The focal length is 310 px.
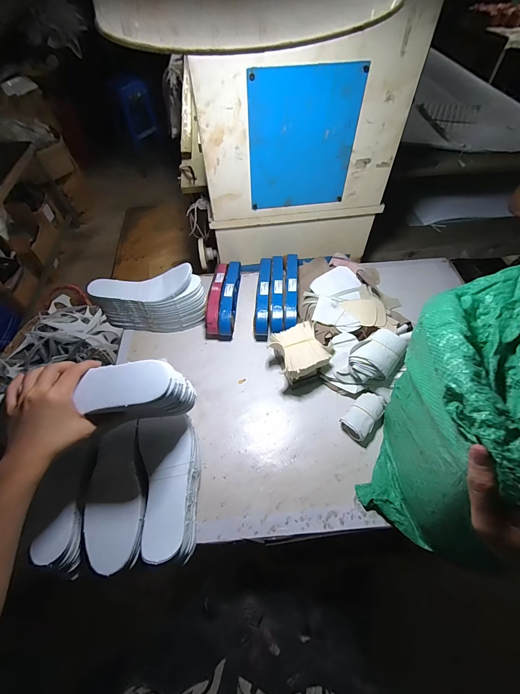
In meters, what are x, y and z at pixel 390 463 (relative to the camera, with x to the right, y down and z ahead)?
(0.268, 0.240, 0.635)

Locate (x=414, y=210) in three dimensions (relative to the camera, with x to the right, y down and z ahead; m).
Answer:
(0.617, -0.545, 1.227)

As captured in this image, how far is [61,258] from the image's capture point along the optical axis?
235.0cm

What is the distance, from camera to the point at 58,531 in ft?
1.55

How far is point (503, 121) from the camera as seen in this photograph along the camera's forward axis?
3.621 feet

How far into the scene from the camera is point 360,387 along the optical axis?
2.361ft

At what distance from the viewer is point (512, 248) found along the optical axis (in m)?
1.12

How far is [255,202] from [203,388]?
0.50m

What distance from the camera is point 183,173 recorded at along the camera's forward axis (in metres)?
0.92

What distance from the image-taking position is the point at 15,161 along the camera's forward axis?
2.07m

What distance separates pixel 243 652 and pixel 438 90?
1876mm

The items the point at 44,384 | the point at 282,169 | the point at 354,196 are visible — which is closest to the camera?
the point at 44,384

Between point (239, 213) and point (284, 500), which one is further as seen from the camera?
point (239, 213)

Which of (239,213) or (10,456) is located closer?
(10,456)

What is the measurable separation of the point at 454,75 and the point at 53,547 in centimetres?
205.0

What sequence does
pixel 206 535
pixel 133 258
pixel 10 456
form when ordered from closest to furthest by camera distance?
1. pixel 10 456
2. pixel 206 535
3. pixel 133 258

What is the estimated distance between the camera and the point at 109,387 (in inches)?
17.45

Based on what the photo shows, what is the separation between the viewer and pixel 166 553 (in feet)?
1.48

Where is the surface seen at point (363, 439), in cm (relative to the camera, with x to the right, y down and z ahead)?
(22.1, 19.7, 65.6)

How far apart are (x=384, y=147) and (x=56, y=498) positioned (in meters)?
0.99

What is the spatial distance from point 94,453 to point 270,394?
38.6 centimetres

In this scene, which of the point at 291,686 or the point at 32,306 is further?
the point at 32,306

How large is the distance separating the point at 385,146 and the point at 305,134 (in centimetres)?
20.3
